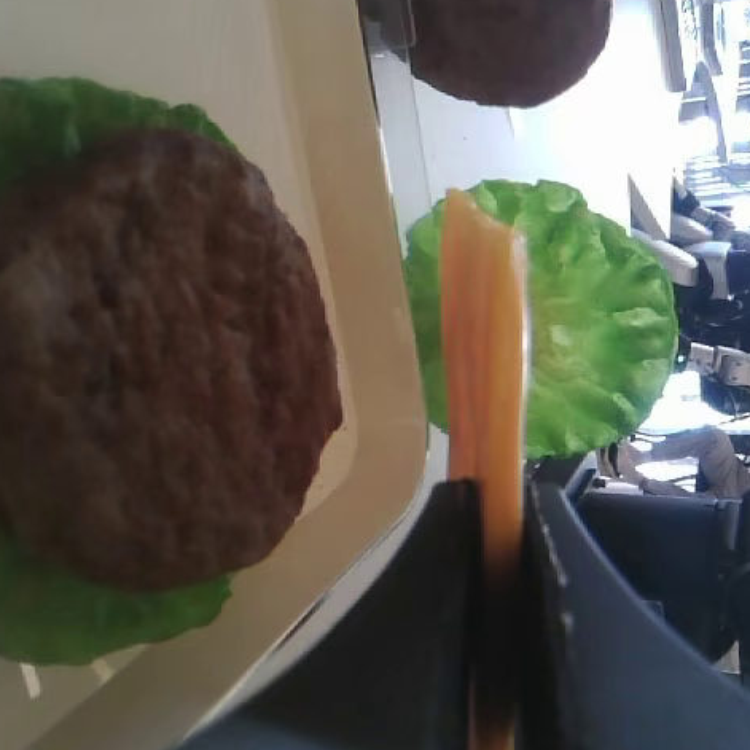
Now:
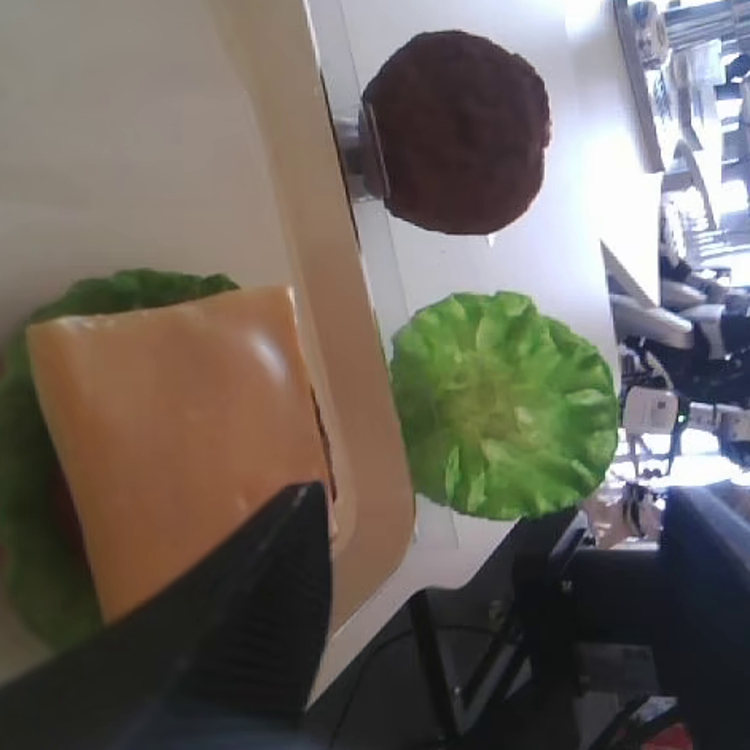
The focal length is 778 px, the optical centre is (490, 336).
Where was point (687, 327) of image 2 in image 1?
[692, 263]
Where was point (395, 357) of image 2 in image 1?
[410, 256]
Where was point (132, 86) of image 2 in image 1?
out of view
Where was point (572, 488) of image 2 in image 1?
[610, 425]
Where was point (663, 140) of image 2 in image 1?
[686, 58]
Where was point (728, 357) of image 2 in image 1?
[731, 297]
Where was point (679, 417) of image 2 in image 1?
[678, 358]
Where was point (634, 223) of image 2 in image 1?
[654, 149]
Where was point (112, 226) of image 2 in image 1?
[43, 27]
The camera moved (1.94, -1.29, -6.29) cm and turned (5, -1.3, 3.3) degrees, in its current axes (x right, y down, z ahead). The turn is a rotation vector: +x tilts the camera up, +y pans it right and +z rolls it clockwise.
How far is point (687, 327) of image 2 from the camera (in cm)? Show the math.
Match in image 1: (692, 263)
Lens distortion: small
Without the rotation = (692, 263) rotated by (-5, 1.3, -3.3) degrees = (707, 319)
Disparity in x = 707 - 687 = 20 px
Pixels from centre = 707 - 490 = 217 px
Depth = (focal length · move right - pixels from centre · move ahead) / disparity = (778 · 1.94 - 217 · (-6.29)) / 20 = (1509.32 - (-1364.93)) / 20 = 2874.25 / 20 = 143.7 cm
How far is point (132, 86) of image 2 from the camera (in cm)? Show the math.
Match in image 1: out of view, so can't triangulate
Depth by eye ≈ 25.2 cm
